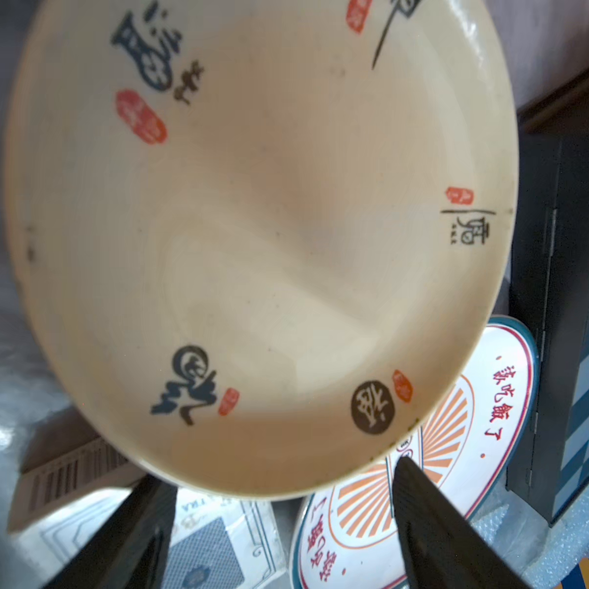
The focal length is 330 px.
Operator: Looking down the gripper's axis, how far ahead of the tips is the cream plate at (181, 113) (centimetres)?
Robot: 2.0 centimetres.
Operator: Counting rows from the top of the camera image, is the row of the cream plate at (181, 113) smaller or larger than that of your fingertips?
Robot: Smaller.
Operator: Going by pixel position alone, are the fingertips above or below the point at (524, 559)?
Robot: Above.
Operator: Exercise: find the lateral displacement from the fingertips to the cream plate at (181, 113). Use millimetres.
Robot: 24 millimetres left.
